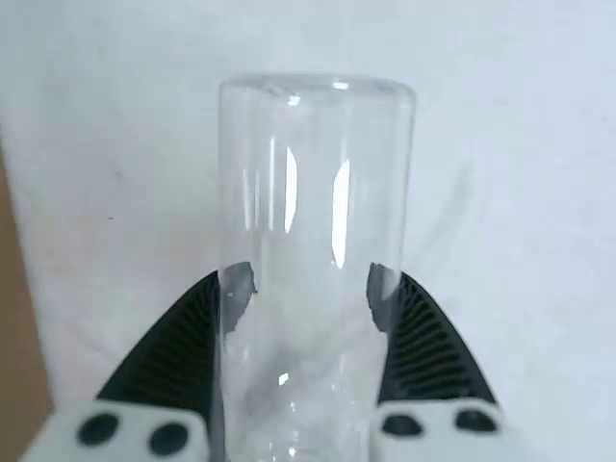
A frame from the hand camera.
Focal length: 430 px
> Let me know the depth of pixel (122, 141).
approximately 18.2 centimetres
> So how far is pixel (37, 131) from pixel (108, 312)?
approximately 8.2 centimetres
> I want to know how far pixel (108, 312) is from the camera.
approximately 18.3 centimetres
> Could you work out the distance between pixel (75, 203) and pixel (415, 81)?
approximately 15.0 centimetres
> What's the distance from my viewpoint to pixel (601, 117)?
approximately 17.6 centimetres
> Could you check if pixel (415, 81) is closer to the camera than 12 centimetres?
no
